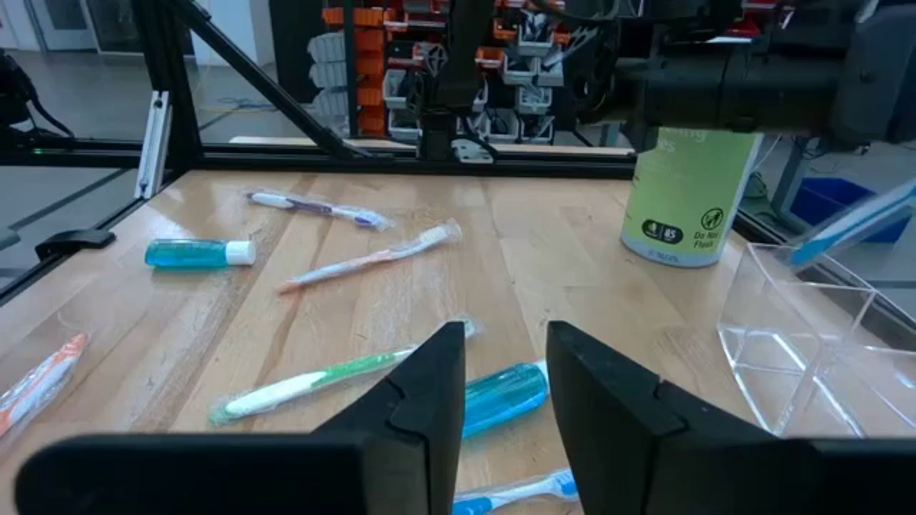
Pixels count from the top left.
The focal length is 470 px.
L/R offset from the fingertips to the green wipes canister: Right: 0.21 metres.
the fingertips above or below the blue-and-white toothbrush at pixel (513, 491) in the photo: Above.
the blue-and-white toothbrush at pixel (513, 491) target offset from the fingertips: Right: 0.02 metres, then down: 0.15 metres, then forward: 0.09 metres.
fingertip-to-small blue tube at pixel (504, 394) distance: 0.19 metres.
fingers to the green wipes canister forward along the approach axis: 0.34 metres.
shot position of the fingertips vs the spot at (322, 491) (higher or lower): Higher.
